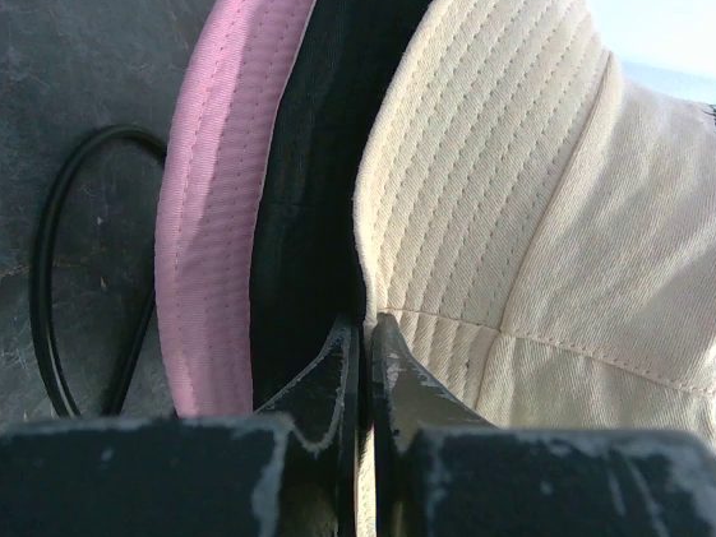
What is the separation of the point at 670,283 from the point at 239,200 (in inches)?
6.37

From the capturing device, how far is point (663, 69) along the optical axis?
2.145ft

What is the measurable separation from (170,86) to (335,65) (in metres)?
0.14

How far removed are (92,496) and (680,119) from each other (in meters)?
0.24

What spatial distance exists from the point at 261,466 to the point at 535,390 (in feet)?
0.58

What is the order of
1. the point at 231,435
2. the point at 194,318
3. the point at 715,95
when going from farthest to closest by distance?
the point at 715,95, the point at 194,318, the point at 231,435

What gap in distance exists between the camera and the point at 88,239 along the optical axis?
0.18m

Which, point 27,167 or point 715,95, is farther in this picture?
point 715,95

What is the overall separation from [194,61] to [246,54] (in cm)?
1.5

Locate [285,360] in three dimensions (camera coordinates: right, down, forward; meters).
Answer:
(-0.022, 0.028, 0.156)

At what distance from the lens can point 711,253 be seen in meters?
0.19

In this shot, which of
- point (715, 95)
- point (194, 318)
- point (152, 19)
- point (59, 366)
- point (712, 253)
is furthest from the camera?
point (715, 95)

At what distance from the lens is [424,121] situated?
166 millimetres

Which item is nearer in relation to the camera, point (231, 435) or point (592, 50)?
point (231, 435)

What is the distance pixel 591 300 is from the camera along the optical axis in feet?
0.61

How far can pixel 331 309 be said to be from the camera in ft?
0.51

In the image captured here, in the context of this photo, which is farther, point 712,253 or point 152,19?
point 152,19

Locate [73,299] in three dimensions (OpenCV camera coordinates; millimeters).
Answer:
(-98, 11, 174)

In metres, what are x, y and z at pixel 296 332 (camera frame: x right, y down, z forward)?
(-0.019, 0.020, 0.155)

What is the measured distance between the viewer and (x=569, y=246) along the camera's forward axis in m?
0.19

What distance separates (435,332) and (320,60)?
10.1 cm

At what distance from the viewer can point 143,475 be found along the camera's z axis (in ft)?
0.11

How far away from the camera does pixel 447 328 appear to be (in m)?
0.18
